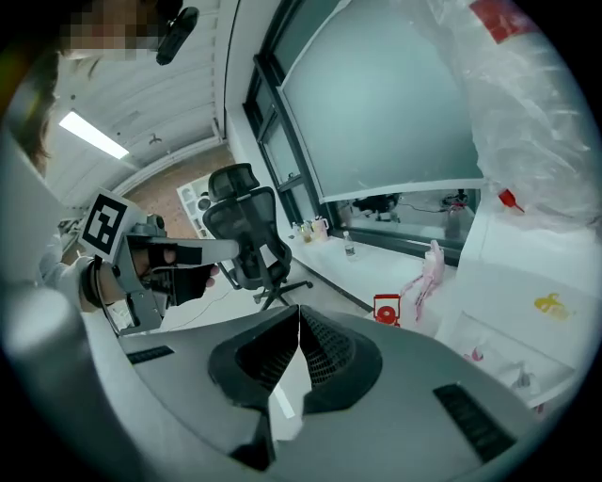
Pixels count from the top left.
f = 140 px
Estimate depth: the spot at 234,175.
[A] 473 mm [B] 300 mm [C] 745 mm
C
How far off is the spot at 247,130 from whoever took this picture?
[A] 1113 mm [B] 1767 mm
B
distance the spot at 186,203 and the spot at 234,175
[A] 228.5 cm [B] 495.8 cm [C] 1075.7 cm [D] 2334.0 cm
A
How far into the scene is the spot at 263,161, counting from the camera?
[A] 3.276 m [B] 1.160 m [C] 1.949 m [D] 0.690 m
C
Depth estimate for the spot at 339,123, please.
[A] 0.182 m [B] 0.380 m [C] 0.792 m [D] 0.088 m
C
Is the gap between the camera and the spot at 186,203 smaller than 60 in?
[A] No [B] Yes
A
